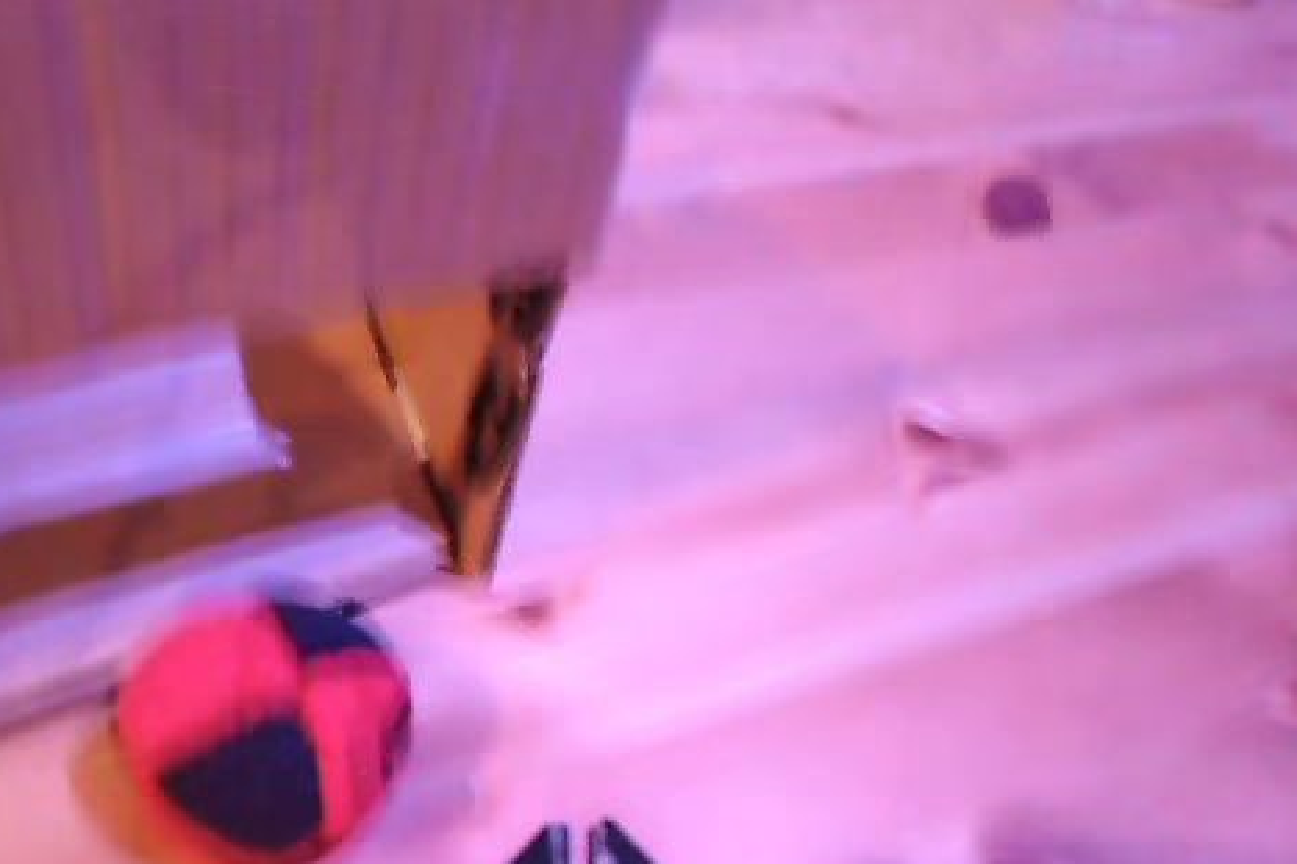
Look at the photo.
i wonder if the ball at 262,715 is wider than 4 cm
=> yes
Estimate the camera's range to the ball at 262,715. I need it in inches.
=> 9.4 in
